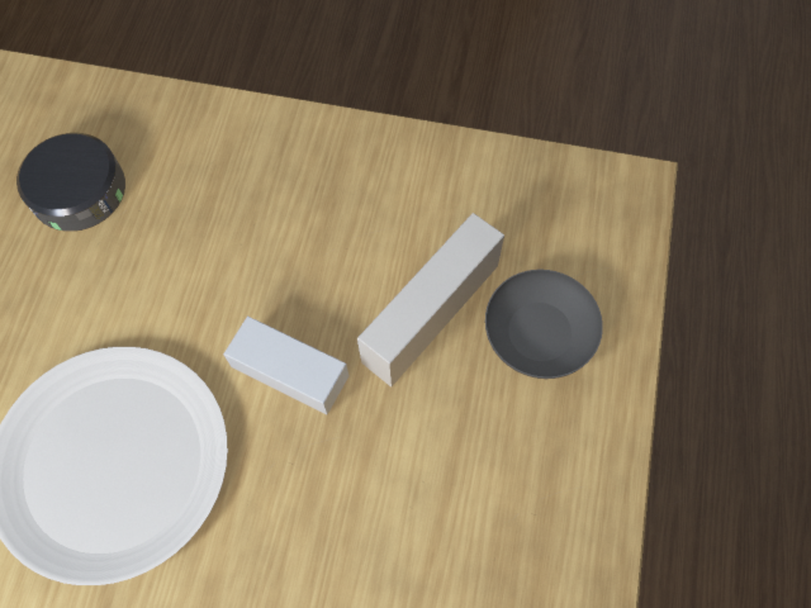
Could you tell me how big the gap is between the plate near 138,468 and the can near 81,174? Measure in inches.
4.7 inches
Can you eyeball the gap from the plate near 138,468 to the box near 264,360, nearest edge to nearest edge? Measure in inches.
1.0 inches
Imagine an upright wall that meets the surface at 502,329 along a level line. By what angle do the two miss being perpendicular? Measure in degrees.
28°
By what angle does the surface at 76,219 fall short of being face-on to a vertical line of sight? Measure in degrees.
89°
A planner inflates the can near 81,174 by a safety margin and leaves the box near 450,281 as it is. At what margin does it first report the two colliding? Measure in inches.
10.4 inches
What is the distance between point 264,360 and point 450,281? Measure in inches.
6.2 inches
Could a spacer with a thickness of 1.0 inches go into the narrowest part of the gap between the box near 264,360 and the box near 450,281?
no
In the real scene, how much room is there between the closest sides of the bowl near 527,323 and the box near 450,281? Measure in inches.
0.6 inches
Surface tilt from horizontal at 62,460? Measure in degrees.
0°
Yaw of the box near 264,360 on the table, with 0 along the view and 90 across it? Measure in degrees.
62°
